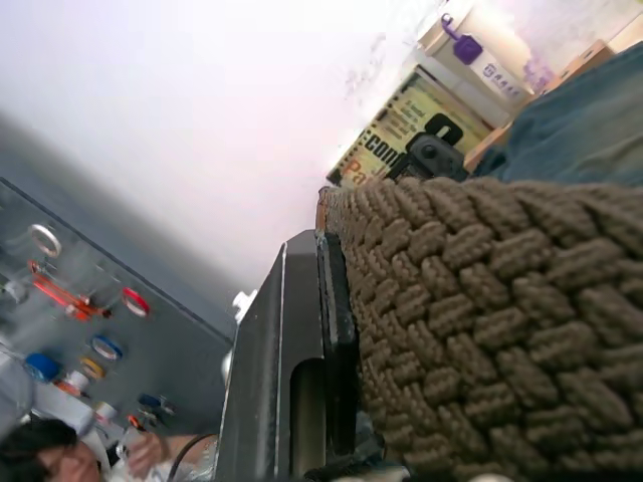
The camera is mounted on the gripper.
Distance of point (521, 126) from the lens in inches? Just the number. 18.3
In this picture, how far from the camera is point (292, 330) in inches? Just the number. 2.4
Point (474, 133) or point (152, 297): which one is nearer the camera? point (474, 133)
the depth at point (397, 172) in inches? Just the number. 27.3
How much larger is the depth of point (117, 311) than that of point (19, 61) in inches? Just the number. 9.5
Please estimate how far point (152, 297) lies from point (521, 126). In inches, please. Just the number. 35.3
